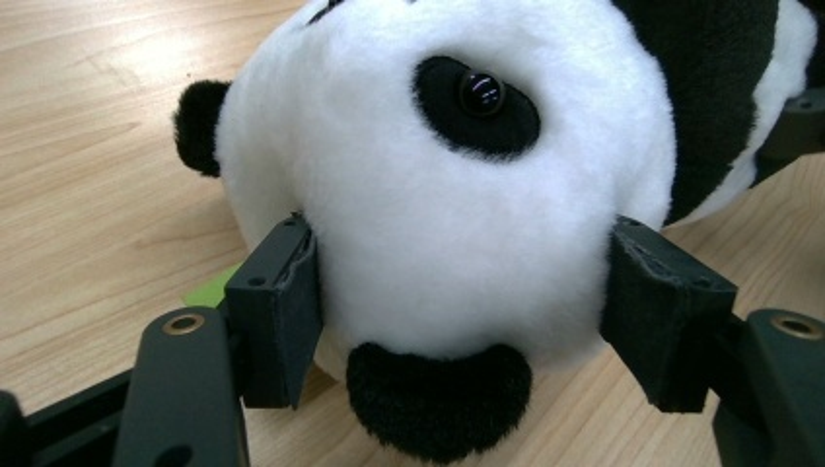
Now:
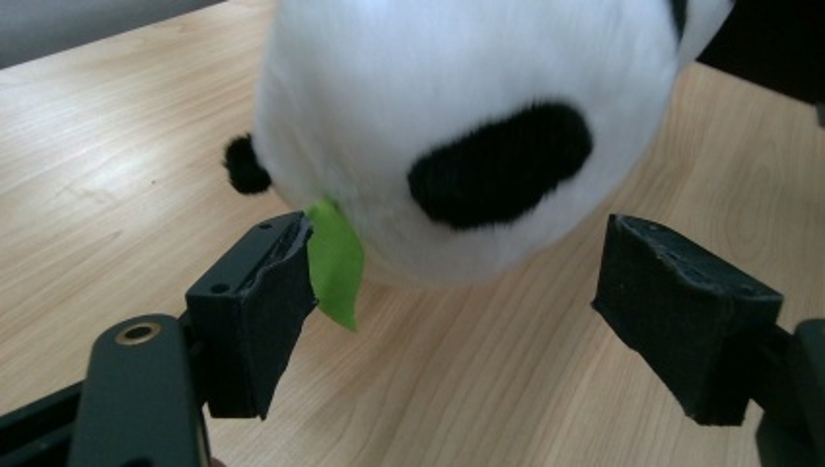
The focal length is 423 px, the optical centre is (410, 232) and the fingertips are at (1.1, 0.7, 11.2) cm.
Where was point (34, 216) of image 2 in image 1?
[43, 82]
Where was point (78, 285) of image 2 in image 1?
[75, 174]
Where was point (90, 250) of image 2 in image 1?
[97, 136]
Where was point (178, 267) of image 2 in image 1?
[193, 181]
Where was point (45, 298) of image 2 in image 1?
[33, 180]
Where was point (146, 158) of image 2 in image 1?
[188, 46]
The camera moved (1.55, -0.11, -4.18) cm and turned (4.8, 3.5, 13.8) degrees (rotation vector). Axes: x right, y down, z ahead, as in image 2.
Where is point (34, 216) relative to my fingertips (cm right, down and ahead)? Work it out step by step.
Same point in image 1: (43, 82)
Lens distortion: small
Without the rotation = (43, 82) rotated by (-4.8, -3.5, -13.8) degrees = (-20, 211)
Shift in x = -20 - 34 = -54 px
Pixels from centre = -20 - 410 = -430 px
Depth = (focal length · move right - pixels from centre · move ahead) / shift = (423 · 1.55 - (-430) · (-4.18)) / (-54) = (655.65 - 1797.4) / (-54) = -1141.75 / (-54) = 21.1 cm
Right of the camera ≈ -19.0 cm
Down from the camera ≈ -0.8 cm
Offset = (right, down, depth) - fingertips = (-19.0, -0.8, 21.1) - (1.1, 0.7, 11.2) = (-20.1, -1.5, 9.9) cm
Would closing now pinch that exact spot? no
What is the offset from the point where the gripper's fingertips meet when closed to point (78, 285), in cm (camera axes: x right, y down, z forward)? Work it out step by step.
Same point in image 1: (75, 174)
Lens distortion: small
Without the rotation = (75, 174) rotated by (-4.8, -3.5, -13.8) degrees = (31, 296)
Shift in x = 31 - 78 = -47 px
Pixels from centre = 31 - 410 = -379 px
Depth = (focal length · move right - pixels from centre · move ahead) / shift = (423 · 1.55 - (-379) · (-4.18)) / (-47) = (655.65 - 1584.22) / (-47) = -928.57 / (-47) = 19.8 cm
Right of the camera ≈ -15.8 cm
Down from the camera ≈ 2.5 cm
Offset = (right, down, depth) - fingertips = (-15.8, 2.5, 19.8) - (1.1, 0.7, 11.2) = (-16.9, 1.8, 8.6) cm
Would closing now pinch that exact spot? no
